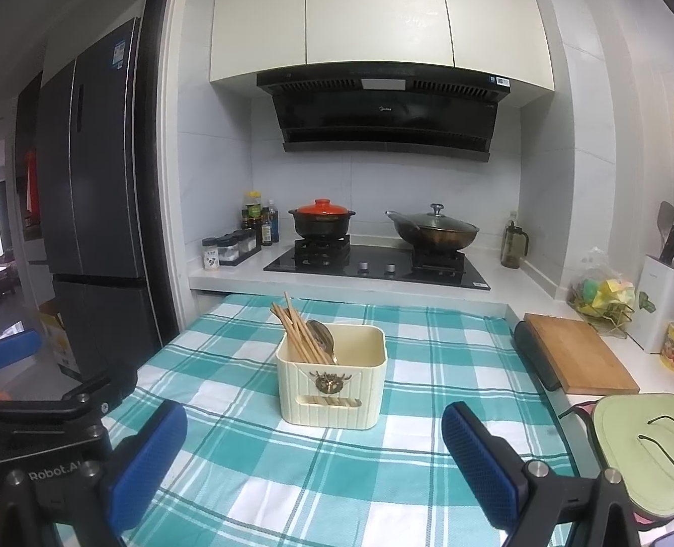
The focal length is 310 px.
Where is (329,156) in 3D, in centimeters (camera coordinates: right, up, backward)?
(-2.8, 53.4, -133.3)

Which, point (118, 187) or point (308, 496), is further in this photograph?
point (118, 187)

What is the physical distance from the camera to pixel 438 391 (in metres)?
0.527

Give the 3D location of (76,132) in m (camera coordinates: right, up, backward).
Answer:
(-1.035, 0.631, -0.831)

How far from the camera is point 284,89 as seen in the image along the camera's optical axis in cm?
101.2

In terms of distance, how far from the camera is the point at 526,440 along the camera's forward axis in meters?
0.387

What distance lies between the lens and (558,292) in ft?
2.727

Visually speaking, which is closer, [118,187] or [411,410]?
[411,410]

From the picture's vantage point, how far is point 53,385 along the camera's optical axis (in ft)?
4.276

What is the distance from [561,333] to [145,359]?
1424mm

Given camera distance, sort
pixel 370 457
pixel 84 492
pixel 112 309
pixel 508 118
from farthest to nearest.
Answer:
1. pixel 508 118
2. pixel 112 309
3. pixel 370 457
4. pixel 84 492

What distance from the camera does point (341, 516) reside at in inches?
11.36

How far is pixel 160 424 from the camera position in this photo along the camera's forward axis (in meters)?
0.086

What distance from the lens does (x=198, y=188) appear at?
99.3 centimetres

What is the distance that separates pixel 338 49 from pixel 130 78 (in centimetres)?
71.3

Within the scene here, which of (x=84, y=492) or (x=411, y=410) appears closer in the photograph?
(x=84, y=492)

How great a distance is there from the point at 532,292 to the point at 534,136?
644 mm

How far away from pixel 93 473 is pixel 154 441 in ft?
0.089

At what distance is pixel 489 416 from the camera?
453 millimetres

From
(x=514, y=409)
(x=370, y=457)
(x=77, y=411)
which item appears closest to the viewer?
(x=77, y=411)

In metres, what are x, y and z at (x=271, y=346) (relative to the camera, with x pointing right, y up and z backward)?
(-0.146, -0.163, -0.671)

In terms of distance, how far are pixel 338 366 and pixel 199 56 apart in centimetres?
114.4

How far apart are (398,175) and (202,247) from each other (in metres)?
0.863
